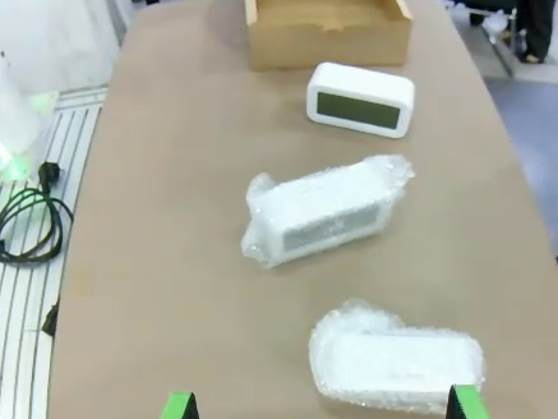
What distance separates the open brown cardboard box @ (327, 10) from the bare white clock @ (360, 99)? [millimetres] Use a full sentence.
From the open brown cardboard box to the bare white clock it is 318 mm.
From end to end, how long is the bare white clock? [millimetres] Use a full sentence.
The estimated length of the bare white clock is 138 mm.
